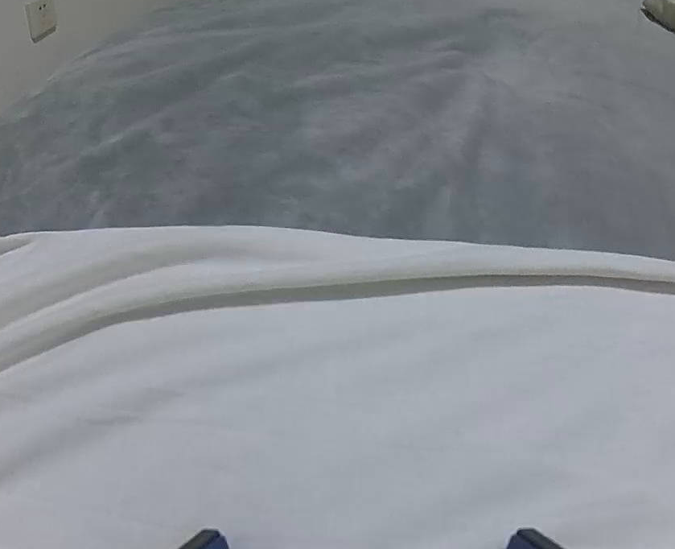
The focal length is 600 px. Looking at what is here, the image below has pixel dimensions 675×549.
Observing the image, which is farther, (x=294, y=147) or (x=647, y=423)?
(x=294, y=147)

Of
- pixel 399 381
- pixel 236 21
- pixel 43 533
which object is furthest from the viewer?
pixel 236 21

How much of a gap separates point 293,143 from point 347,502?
0.621ft

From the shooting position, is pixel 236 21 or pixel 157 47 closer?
pixel 157 47

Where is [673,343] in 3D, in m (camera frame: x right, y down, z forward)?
(0.128, 0.022, 0.202)

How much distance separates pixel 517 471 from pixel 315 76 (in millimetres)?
274

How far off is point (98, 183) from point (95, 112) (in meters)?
0.080

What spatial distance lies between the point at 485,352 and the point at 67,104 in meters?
0.282

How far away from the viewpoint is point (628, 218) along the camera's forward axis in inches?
10.67

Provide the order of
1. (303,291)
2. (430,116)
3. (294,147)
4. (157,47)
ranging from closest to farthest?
(303,291) → (294,147) → (430,116) → (157,47)

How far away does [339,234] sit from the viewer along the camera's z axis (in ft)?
0.770

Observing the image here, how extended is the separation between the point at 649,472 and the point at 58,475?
7.24 inches

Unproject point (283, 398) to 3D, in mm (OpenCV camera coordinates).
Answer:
(-17, 38, 182)

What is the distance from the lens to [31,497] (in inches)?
5.95

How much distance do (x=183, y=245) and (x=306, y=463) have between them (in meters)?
0.099

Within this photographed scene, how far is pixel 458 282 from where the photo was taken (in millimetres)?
220

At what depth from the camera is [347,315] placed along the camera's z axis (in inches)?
8.17

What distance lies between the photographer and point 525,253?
0.773ft

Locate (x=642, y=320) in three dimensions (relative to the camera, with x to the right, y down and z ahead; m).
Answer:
(0.117, 0.014, 0.210)

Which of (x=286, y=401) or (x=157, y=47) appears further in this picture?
(x=157, y=47)

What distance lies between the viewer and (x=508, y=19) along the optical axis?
0.496 metres

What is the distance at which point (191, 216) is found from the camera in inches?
9.70

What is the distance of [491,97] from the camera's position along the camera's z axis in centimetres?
35.7
